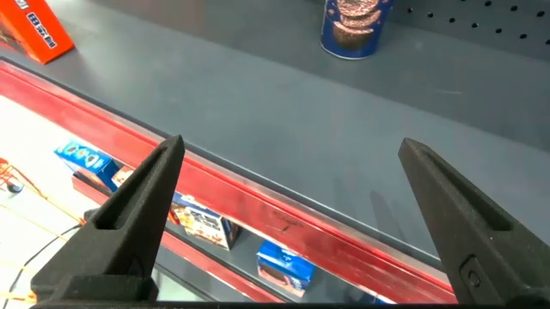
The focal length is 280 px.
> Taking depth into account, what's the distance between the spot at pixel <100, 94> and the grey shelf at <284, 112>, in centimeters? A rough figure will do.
20 centimetres
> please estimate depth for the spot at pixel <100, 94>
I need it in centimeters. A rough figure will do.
29 centimetres
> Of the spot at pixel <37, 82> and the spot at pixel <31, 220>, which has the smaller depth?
the spot at pixel <37, 82>
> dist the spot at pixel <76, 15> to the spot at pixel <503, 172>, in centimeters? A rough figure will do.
54 centimetres
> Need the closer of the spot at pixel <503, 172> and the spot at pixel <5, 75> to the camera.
the spot at pixel <503, 172>
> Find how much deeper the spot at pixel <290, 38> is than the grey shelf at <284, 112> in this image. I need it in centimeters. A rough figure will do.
7 centimetres
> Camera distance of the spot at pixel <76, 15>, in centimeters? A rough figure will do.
39 centimetres
